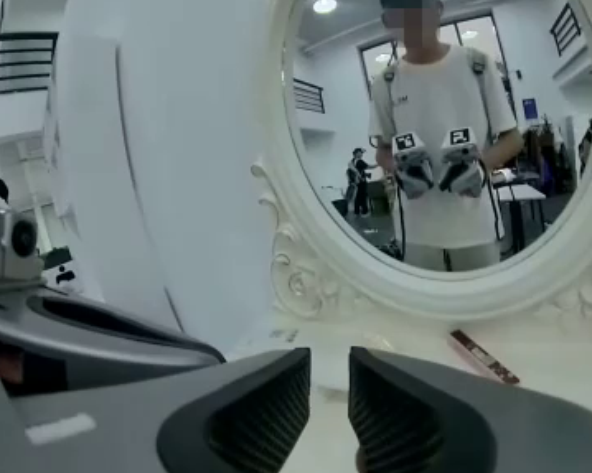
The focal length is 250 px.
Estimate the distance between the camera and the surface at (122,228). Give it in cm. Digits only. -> 89
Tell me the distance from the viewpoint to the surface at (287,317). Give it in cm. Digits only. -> 51
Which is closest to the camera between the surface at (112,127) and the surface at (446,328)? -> surface at (446,328)
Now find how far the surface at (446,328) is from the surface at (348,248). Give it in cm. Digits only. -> 20
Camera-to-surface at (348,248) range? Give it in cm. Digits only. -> 38
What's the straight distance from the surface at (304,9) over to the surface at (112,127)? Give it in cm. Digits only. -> 89
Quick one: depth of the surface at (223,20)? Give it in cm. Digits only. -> 42
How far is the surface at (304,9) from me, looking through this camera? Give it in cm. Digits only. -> 32
